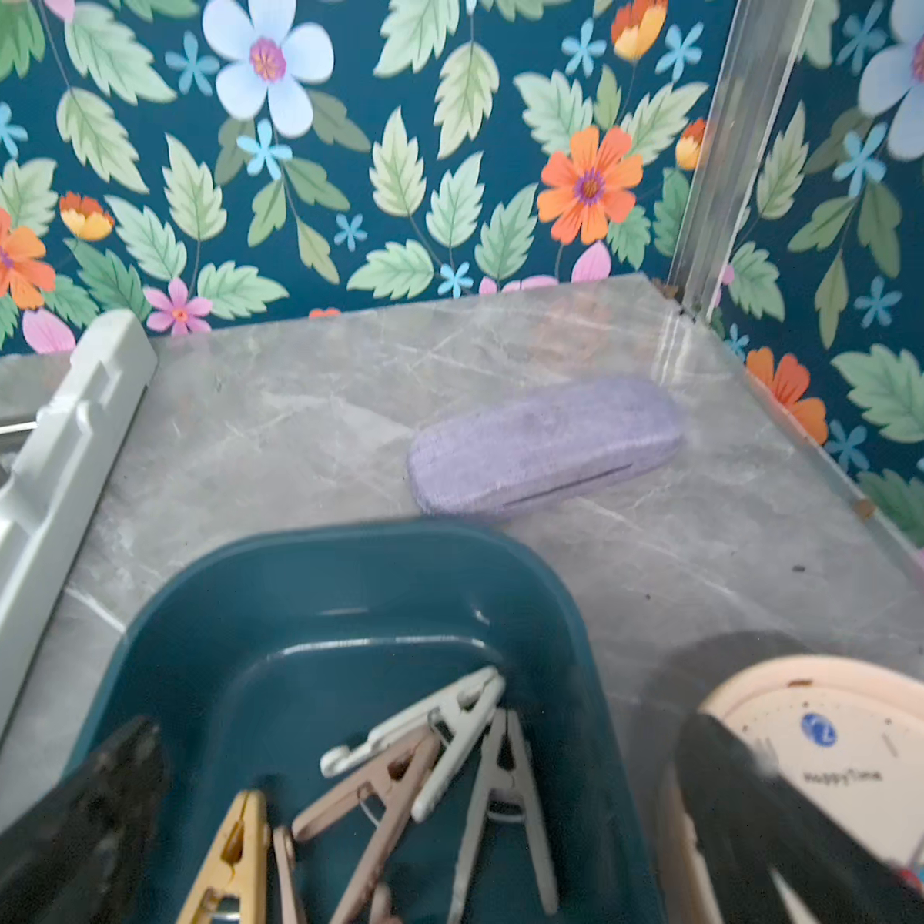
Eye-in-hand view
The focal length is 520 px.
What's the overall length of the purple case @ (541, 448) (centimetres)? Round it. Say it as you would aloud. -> fifteen centimetres
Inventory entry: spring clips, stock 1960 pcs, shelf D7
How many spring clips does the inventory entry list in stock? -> 1960 pcs
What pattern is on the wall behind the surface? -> The wall has colourful flowers and green leaves on a dark blue background.
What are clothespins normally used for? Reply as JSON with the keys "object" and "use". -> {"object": "clothespins", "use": "holding laundry on a line to dry"}
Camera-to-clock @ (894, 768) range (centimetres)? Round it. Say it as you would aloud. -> sixteen centimetres
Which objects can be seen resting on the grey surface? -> A teal bin, a purple case, a round cream clock-like object and a pale plastic piece
